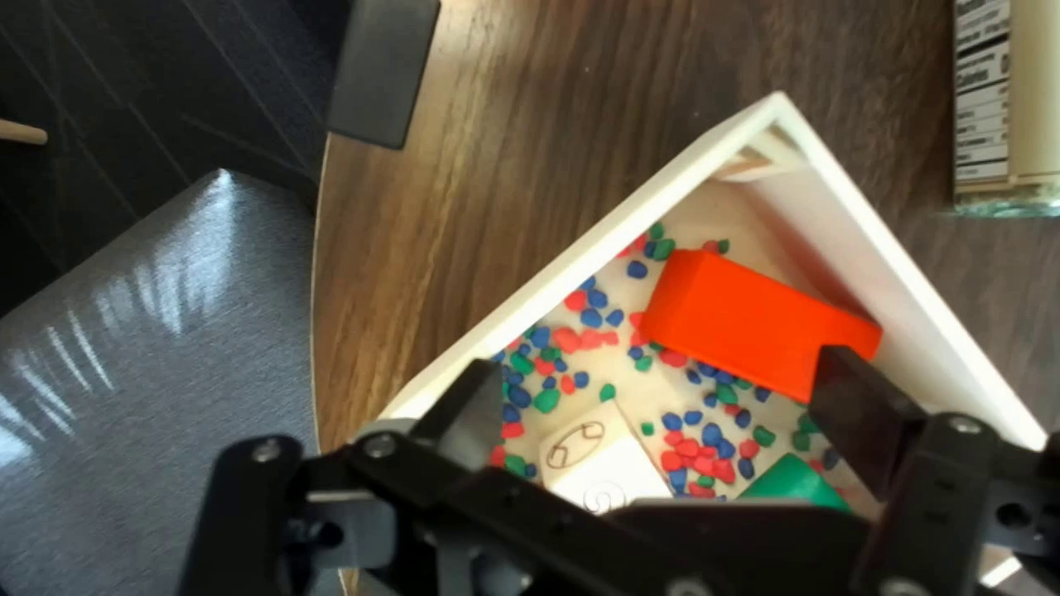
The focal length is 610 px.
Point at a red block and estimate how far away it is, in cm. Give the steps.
Position in the image: (746, 323)
Opposite edges: (738, 377), (782, 283)
Size in the image = √((782 − 738)² + (377 − 283)²) = 104 px
Real size ≈ 3.0 cm
Distance from the camera = focal length × real size ÷ size in the image = 610 × 3.0 ÷ 104 = 17.6 cm
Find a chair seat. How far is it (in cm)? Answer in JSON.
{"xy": [183, 389], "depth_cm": 85.0}
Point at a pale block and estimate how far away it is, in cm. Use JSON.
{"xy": [604, 459], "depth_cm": 18.3}
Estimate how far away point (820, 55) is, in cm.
19.6
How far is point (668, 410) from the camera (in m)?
0.209
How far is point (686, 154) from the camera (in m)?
0.184
